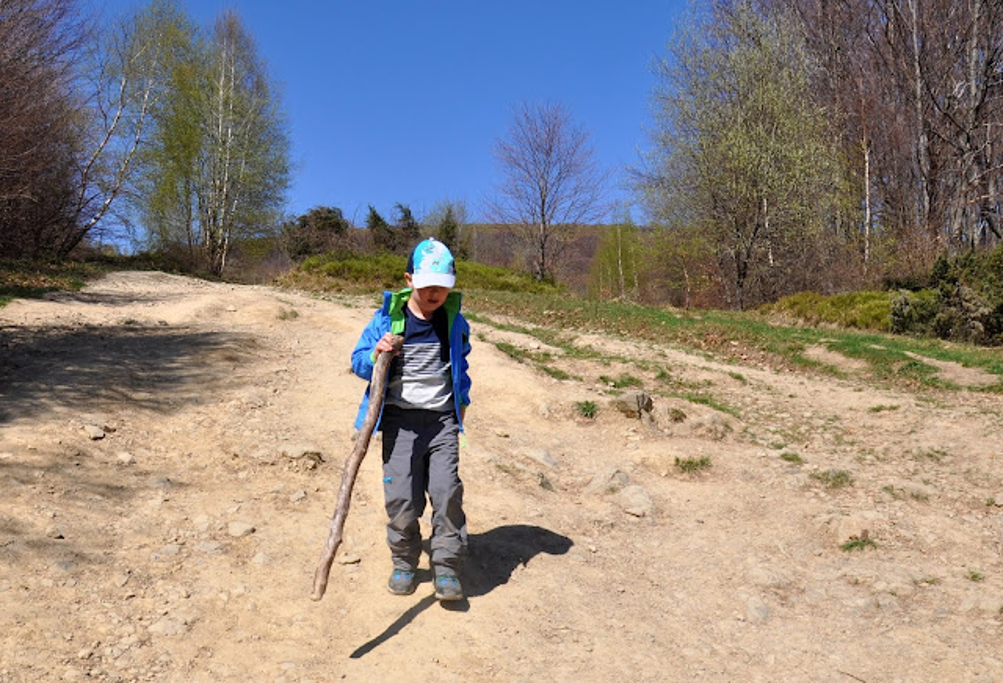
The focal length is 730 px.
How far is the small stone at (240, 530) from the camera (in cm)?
416.8
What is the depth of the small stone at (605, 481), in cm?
607.8
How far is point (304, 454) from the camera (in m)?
5.29
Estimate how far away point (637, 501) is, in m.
5.79
